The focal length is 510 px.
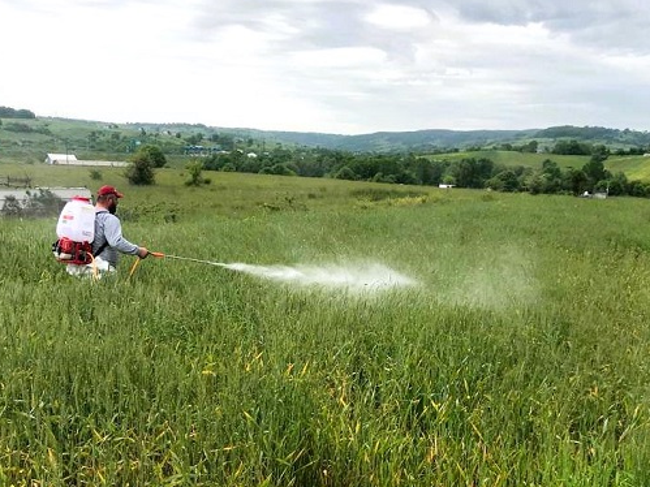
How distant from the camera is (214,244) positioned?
11616 mm

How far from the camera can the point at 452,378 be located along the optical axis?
14.6 ft

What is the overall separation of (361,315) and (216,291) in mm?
2105

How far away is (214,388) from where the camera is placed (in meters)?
3.85

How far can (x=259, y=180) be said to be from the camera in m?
70.9

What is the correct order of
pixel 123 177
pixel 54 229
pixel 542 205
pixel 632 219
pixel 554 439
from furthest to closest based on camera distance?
pixel 123 177 → pixel 542 205 → pixel 632 219 → pixel 54 229 → pixel 554 439

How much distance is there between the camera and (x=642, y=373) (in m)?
5.06

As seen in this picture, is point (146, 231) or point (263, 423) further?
point (146, 231)

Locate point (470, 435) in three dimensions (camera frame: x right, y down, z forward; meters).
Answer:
(1.06, 1.40, 3.76)

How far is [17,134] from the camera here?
5955 cm

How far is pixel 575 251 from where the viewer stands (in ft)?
44.5

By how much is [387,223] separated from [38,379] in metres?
16.1

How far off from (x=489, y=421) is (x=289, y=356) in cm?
175

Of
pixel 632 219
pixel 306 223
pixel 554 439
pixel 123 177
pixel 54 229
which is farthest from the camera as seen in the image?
pixel 123 177

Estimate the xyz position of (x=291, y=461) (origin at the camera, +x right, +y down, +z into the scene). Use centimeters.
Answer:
(-21, 133, 315)

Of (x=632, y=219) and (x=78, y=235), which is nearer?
(x=78, y=235)

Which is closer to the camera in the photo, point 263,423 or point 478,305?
point 263,423

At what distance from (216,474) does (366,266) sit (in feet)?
25.4

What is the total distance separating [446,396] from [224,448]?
1.92 meters

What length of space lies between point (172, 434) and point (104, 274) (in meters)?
4.39

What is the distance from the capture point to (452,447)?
354 centimetres

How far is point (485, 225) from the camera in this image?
1905 cm

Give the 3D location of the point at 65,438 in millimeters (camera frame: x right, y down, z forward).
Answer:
(-1687, 1267, 3358)
